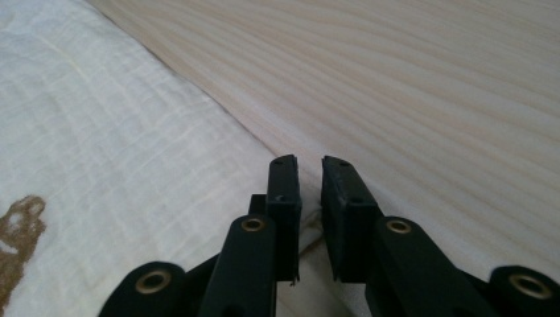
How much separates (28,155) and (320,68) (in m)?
0.148

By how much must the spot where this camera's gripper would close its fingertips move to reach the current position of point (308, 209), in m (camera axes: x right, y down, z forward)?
(0.000, 0.010, -0.020)

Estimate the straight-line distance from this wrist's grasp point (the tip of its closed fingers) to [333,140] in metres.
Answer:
0.025

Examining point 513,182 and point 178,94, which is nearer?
point 513,182

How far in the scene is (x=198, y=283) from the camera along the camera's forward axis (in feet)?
0.198

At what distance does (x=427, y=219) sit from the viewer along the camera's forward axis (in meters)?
0.107

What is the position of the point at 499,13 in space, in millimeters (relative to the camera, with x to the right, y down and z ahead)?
(124, -82, 161)

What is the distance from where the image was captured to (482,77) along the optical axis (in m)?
0.139

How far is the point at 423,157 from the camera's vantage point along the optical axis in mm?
120

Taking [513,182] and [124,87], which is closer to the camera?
[513,182]

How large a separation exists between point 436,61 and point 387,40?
0.028 m

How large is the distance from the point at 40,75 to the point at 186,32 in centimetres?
8.6

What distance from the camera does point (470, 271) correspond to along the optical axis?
3.83 inches

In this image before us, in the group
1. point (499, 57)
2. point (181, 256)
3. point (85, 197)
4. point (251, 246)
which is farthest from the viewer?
point (499, 57)

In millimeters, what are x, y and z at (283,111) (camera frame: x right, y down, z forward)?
(2, -22, 137)

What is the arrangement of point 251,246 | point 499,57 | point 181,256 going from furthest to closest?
1. point 499,57
2. point 181,256
3. point 251,246

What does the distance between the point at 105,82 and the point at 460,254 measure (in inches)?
7.26

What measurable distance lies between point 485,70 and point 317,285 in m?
0.131

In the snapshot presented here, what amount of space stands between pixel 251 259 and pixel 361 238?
0.029 m

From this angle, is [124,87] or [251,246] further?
[124,87]

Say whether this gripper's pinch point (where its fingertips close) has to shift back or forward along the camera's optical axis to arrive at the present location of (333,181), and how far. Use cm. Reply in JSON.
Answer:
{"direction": "back", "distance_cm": 3.2}

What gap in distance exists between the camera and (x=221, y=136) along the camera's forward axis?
0.435 ft

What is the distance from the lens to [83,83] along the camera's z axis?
15.7 cm

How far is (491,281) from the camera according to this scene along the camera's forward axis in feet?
0.179

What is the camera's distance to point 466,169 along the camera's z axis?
11.6 centimetres

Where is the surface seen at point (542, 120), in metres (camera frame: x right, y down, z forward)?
(0.115, -0.016, 0.124)

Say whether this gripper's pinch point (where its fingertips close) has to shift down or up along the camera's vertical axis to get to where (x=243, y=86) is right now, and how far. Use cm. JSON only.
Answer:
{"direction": "up", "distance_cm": 4.3}
